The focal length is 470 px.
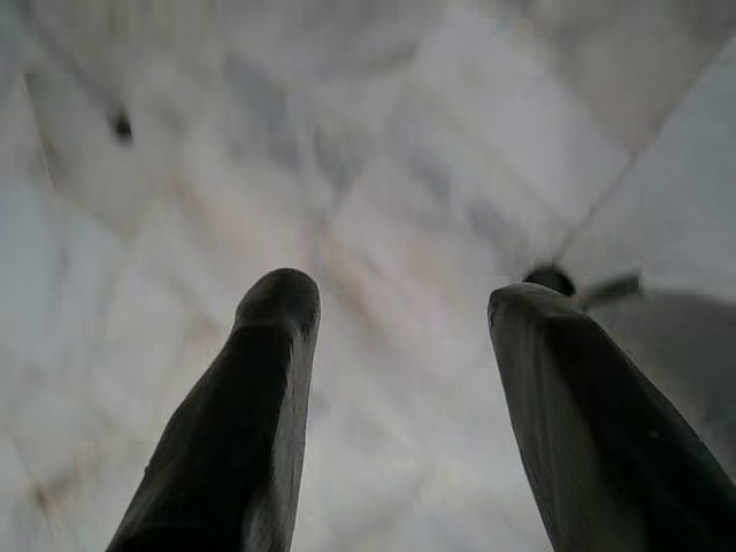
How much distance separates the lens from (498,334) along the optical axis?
3.98 inches

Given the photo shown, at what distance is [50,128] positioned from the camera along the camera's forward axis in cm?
83.0

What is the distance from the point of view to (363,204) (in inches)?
25.27

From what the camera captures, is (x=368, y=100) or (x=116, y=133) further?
(x=116, y=133)

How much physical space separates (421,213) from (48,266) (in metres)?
0.670

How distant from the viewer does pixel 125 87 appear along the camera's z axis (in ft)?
2.596

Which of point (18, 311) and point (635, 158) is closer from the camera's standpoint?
point (635, 158)

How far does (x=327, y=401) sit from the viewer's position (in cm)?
67.4

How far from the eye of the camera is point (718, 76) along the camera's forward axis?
0.540 meters

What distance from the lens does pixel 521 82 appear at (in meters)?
0.585

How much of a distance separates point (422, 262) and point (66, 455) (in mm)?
722

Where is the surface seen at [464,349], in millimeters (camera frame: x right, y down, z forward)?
(124, 99, 627)

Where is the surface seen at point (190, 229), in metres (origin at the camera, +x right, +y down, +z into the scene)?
(-0.282, -0.072, 0.725)

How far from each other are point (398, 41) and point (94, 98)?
0.554 metres

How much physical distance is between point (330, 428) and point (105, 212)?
20.87 inches

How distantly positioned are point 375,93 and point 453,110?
0.353 feet

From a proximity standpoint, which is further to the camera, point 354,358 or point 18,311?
point 18,311

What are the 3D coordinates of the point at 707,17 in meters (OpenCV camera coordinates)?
(0.387, -0.297, 0.537)

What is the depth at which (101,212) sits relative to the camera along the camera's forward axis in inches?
31.43

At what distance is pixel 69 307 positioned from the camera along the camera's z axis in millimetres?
812

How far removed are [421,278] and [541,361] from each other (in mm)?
561
